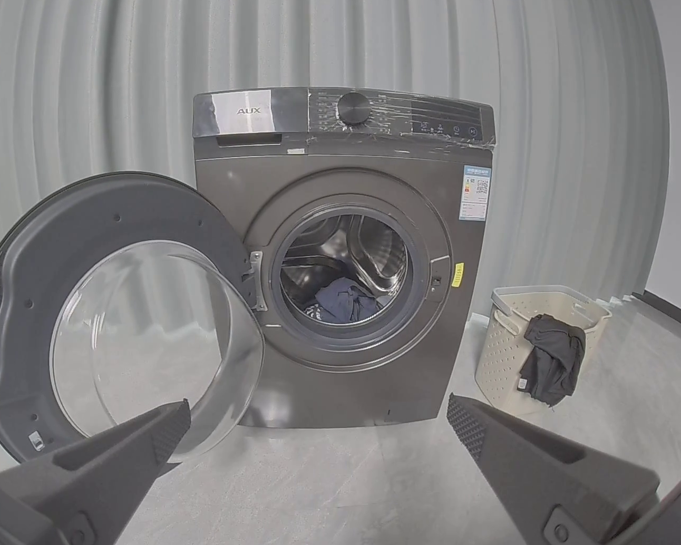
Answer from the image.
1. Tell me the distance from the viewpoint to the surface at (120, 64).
671 millimeters
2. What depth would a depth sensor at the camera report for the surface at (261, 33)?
785 millimeters
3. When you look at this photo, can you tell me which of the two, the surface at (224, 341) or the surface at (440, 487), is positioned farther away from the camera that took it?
the surface at (440, 487)
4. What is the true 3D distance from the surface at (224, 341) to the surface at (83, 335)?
242 millimeters
